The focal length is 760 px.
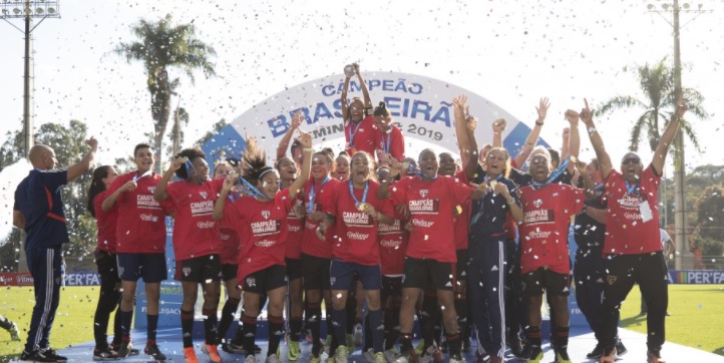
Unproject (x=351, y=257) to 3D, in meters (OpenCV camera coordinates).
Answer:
(-0.10, 0.69, 6.89)

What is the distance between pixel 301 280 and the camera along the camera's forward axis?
7.55 m

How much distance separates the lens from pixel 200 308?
11.1 meters

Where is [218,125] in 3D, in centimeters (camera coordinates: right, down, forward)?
(-456, -176, 2406)

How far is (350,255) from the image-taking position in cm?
689

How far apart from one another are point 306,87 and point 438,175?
5044 mm

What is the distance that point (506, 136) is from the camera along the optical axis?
36.7 feet

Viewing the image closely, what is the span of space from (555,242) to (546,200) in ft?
1.26

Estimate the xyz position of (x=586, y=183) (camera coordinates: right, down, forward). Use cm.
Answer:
(215, 1, 729)

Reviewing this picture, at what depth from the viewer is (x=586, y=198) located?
24.0 feet

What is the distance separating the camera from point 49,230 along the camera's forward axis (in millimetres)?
7242

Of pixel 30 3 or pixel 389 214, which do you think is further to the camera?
pixel 30 3

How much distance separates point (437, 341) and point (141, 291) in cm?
509

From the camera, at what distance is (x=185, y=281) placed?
7148 millimetres

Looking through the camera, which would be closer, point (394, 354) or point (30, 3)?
point (394, 354)

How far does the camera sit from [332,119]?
11562 mm

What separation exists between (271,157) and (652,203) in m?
6.13

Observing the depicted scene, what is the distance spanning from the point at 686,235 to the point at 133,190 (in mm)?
31239

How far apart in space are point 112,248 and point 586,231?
4.80m

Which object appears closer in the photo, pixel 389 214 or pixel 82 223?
pixel 389 214

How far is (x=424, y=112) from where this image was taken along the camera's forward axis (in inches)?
456

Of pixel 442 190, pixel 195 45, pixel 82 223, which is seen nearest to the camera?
pixel 442 190

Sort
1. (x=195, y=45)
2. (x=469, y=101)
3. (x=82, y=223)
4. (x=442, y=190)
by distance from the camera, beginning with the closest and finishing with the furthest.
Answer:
(x=442, y=190) → (x=469, y=101) → (x=195, y=45) → (x=82, y=223)
